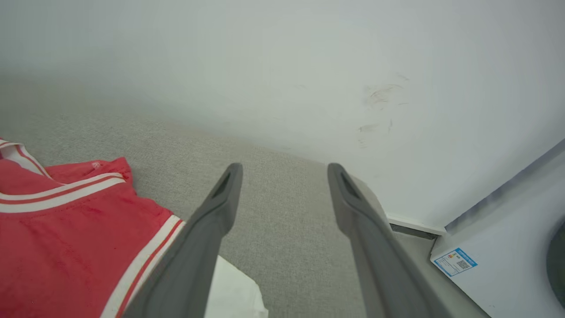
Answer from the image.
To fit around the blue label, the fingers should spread eleven centimetres.
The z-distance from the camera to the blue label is seventy-one centimetres.
